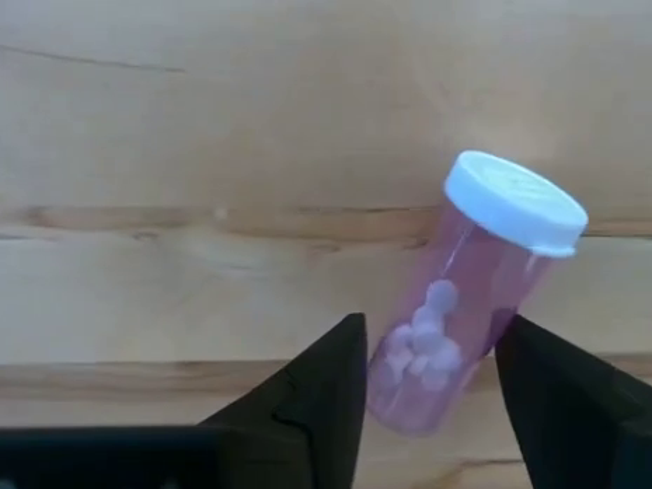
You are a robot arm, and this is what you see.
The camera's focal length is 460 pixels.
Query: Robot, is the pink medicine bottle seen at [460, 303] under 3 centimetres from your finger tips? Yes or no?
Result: yes
